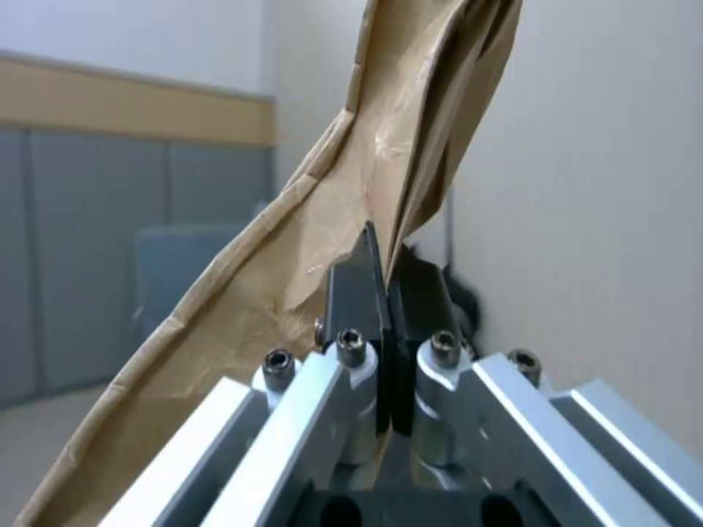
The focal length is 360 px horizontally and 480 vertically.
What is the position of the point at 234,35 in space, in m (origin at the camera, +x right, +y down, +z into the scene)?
(-0.675, -0.971, 2.021)

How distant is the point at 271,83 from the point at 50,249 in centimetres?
123.0

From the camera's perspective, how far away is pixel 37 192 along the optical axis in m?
1.56

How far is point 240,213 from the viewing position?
206.2 centimetres

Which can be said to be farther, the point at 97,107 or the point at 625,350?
the point at 97,107

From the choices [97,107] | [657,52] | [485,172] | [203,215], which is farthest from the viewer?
[203,215]

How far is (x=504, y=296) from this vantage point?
97.1cm

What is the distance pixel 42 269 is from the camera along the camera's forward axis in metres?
1.58

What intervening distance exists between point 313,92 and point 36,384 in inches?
62.42

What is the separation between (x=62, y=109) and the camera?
1.48 meters

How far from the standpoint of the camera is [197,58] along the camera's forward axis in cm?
192.3

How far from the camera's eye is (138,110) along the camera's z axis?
5.551 ft

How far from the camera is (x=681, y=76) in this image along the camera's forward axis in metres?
0.67

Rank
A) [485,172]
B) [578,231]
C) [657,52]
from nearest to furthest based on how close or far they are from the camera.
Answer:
[657,52] → [578,231] → [485,172]

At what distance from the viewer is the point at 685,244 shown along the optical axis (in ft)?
2.22

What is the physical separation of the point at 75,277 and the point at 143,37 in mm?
937

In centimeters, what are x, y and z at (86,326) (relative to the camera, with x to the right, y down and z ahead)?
(-125.8, 21.7, 167.3)

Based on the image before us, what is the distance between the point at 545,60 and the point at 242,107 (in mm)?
1644

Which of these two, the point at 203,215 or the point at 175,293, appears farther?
the point at 203,215

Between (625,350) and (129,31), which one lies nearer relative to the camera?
(625,350)

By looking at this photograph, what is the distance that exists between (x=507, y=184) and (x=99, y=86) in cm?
169.6

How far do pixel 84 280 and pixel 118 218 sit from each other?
262 millimetres

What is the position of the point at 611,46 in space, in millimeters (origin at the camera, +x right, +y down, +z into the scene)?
(537, -344, 750)
